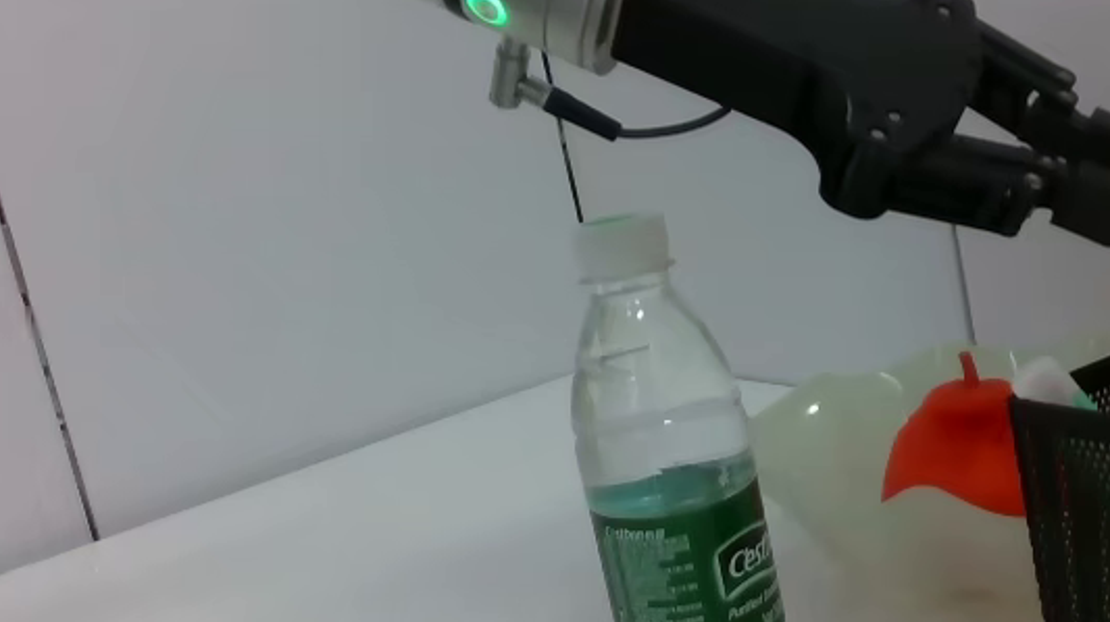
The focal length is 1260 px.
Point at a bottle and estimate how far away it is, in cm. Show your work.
Pixel: (657, 406)
Endpoints: (588, 492), (752, 461)
Size in pixels = √((752 - 588)² + (492 - 461)²) = 167 px
Actual size ≈ 5.6 cm
Depth = focal length × actual size / size in pixels = 1260 × 5.6 / 167 = 42.3 cm
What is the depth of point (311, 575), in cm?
67.5
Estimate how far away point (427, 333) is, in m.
0.953
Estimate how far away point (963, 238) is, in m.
0.695
